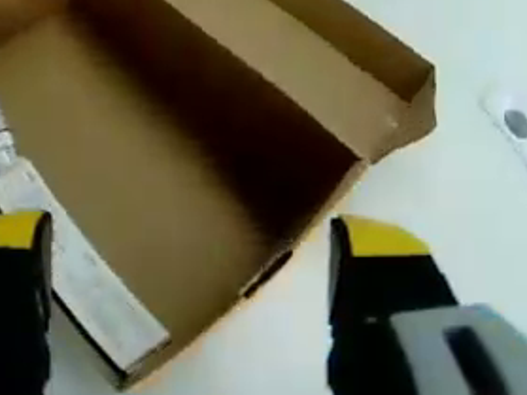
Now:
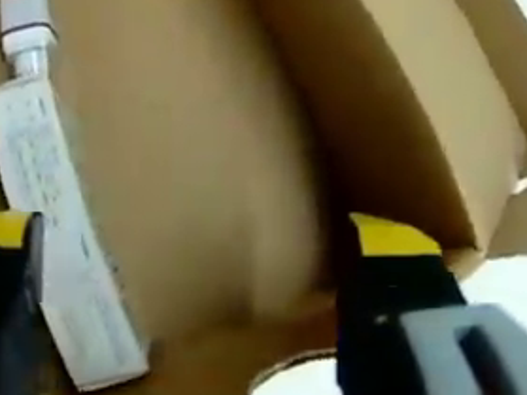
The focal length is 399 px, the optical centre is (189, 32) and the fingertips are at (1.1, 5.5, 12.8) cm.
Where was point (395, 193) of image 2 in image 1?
[297, 163]
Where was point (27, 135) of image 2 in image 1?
[26, 198]
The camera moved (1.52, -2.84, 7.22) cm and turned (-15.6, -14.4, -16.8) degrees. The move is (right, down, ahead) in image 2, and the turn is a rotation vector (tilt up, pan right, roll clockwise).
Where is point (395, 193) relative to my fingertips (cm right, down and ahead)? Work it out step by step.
In image 1: (297, 163)
Lens distortion: too large to triangulate
Depth ~ 14.0 cm
Right of the camera ~ 8.5 cm
Down from the camera ~ 6.7 cm
From the fingertips = (right, down, depth) - fingertips = (8.5, 6.7, 14.0) - (1.1, 5.5, 12.8) = (7.4, 1.2, 1.2) cm
Would the fingertips close on that exact spot? no
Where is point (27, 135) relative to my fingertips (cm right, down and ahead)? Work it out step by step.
In image 1: (26, 198)
Lens distortion: too large to triangulate
Depth ~ 13.5 cm
Right of the camera ~ -6.0 cm
Down from the camera ~ 3.8 cm
From the fingertips = (right, down, depth) - fingertips = (-6.0, 3.8, 13.5) - (1.1, 5.5, 12.8) = (-7.1, -1.7, 0.7) cm
Would the fingertips close on that exact spot? no
